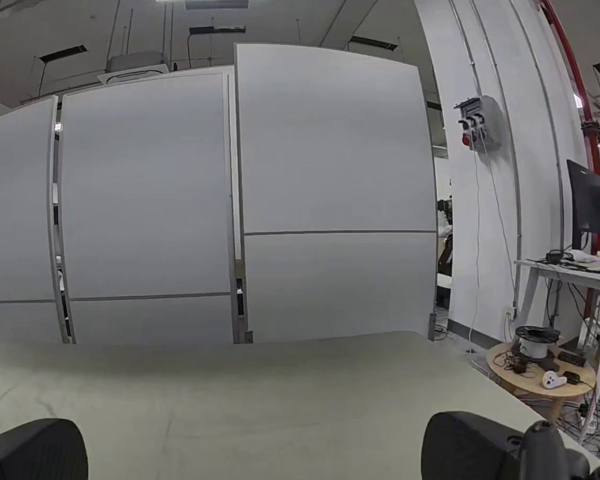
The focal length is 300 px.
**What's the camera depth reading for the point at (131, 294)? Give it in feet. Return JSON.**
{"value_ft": 5}

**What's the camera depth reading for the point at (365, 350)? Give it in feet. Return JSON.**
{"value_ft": 3}

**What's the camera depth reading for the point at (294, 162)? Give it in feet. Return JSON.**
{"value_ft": 5}

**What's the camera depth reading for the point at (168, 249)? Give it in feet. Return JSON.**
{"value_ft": 5}

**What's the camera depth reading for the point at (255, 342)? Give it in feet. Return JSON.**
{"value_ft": 5}

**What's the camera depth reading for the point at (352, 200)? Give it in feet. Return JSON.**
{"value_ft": 5}

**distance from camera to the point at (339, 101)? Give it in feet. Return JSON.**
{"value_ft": 5}

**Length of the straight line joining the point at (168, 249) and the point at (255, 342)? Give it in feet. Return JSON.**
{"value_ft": 2}

